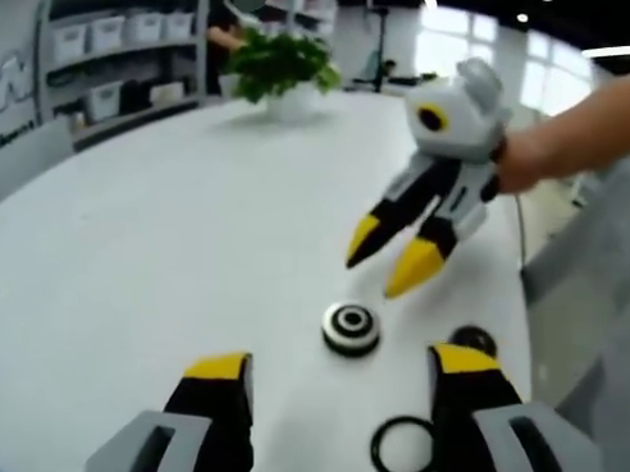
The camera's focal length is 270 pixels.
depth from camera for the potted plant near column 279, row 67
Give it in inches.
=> 25.4in
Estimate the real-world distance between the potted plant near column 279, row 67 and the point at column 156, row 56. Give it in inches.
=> 93.6in
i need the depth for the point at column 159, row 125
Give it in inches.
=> 32.8in
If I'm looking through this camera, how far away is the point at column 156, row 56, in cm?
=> 193.8cm
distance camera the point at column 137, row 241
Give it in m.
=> 0.283m
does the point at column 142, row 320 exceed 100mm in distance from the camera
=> yep
